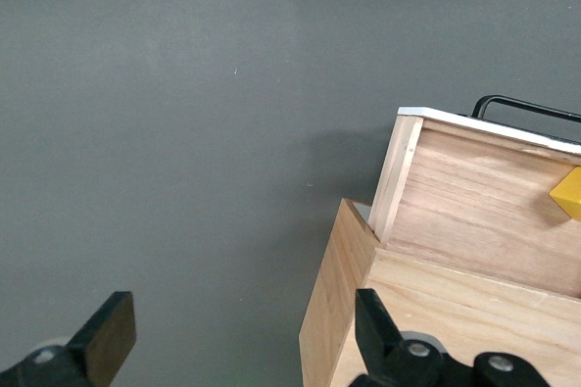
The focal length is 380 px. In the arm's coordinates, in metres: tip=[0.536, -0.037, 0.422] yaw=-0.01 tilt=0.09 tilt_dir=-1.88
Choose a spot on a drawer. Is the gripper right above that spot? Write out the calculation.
Drawer: at (473, 217)
Spot straight below the gripper: (271, 162)
Error right in the picture ~ 0.250 m
Error up in the picture ~ -0.050 m
Picture right, in the arm's axes = (cos(yaw), sin(yaw)) = (cos(-0.01), sin(-0.01)) = (1.000, -0.010)
Picture up, in the arm's axes = (-sin(yaw), cos(yaw)) = (0.010, 1.000)
Move = error right * picture right + error up * picture up = 0.250 * (1.000, -0.010) + (-0.050) * (0.010, 1.000) = (0.249, -0.053) m
New position = tip + move = (0.536, -0.037) + (0.249, -0.053) = (0.785, -0.090) m
Length of the move = sqrt(0.249**2 + (-0.053)**2) = 0.255 m
Lined up (within 0.02 m)? 0.255 >= 0.02, so no
